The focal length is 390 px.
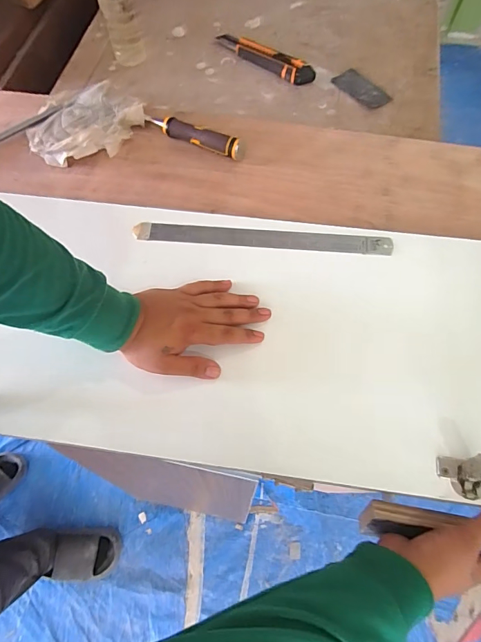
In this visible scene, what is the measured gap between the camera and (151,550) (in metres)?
1.060

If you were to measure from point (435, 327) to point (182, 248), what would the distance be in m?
0.329

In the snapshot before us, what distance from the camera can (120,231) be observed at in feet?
1.715

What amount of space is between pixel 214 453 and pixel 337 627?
0.587 feet

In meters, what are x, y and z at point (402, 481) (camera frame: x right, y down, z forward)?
(0.165, 0.163, 0.395)

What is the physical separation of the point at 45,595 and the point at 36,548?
0.590 feet

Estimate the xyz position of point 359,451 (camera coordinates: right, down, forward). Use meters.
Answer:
(0.124, 0.137, 0.408)

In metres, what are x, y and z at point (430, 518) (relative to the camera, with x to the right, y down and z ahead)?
(0.197, 0.204, 0.402)

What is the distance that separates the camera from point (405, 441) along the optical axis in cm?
41.2

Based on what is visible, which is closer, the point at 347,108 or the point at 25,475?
the point at 347,108

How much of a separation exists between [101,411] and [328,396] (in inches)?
9.85

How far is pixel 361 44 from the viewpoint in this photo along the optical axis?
0.730m

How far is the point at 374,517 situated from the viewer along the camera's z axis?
1.331ft

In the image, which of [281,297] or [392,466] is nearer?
[392,466]

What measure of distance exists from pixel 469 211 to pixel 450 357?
24.0 cm

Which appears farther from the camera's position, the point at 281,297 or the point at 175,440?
the point at 281,297

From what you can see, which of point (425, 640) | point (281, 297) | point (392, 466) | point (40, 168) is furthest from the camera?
point (425, 640)

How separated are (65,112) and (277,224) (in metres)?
0.409

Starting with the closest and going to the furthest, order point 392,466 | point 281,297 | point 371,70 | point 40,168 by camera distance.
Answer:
point 392,466 < point 281,297 < point 40,168 < point 371,70

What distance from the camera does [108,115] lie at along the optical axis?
615mm

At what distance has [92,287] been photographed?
38.2cm

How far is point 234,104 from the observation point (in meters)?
0.680

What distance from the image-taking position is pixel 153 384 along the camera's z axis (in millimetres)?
437
